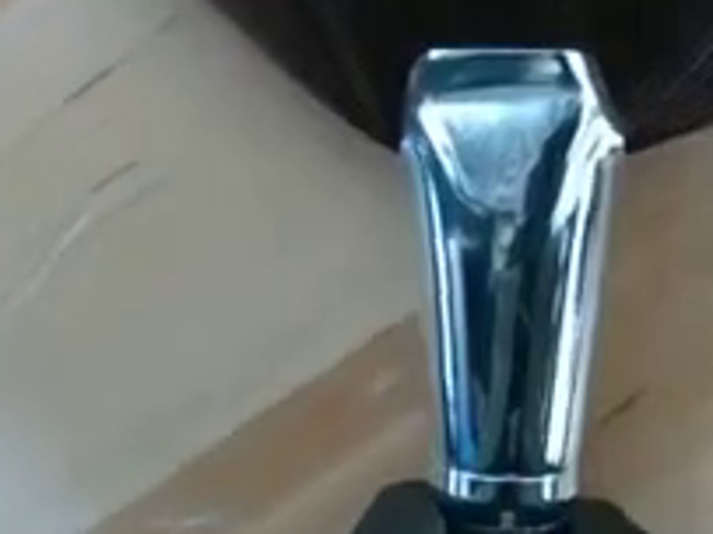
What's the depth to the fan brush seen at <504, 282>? about 3.5 inches
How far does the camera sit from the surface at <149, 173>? about 4.0 inches
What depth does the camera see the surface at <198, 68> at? about 3.9 inches
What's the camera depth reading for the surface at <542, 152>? about 3.5 inches
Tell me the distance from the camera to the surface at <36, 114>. about 4.0 inches
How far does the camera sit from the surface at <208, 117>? about 3.9 inches
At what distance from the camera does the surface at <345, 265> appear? about 3.9 inches
